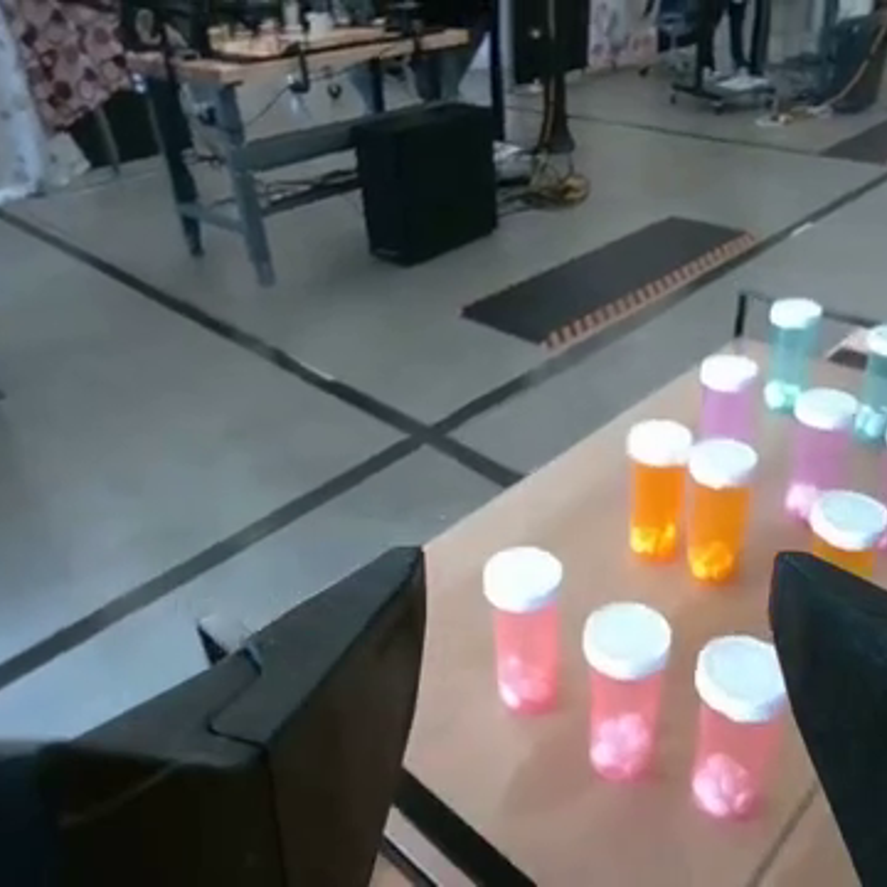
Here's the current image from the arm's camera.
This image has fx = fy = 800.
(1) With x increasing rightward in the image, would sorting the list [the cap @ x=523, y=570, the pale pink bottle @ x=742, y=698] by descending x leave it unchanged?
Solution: No
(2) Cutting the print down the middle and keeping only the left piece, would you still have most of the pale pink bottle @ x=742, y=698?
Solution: No
